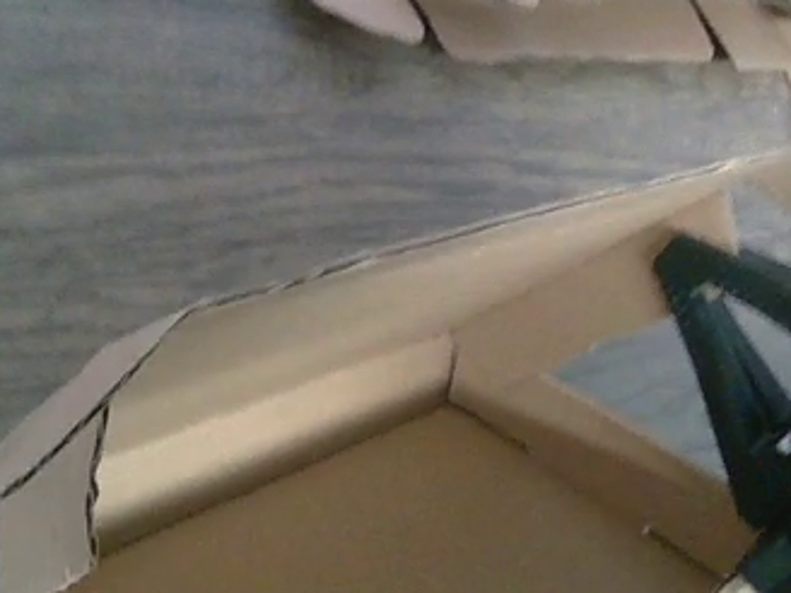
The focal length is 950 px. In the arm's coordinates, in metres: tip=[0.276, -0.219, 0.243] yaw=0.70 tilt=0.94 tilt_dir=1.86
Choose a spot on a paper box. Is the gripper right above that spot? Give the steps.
Paper box: pixel (343, 497)
Spot straight below the gripper: (60, 543)
Gap right in the picture ≈ 0.078 m
Gap up in the picture ≈ 0.013 m
Picture right, in the arm's axes = (cos(yaw), sin(yaw)) = (cos(0.70), sin(0.70)) = (0.765, 0.644)
Picture up, in the arm's axes = (-sin(yaw), cos(yaw)) = (-0.644, 0.765)
Move = gap right · picture right + gap up · picture up = 0.078 · (0.765, 0.644) + 0.013 · (-0.644, 0.765) = (0.051, 0.060) m
Goal = tip + move = (0.276, -0.219) + (0.051, 0.060) = (0.327, -0.159) m
Distance to move = √(0.051² + 0.060²) = 0.079 m
Lined up (within 0.02 m)? 0.079 ≥ 0.02, so no
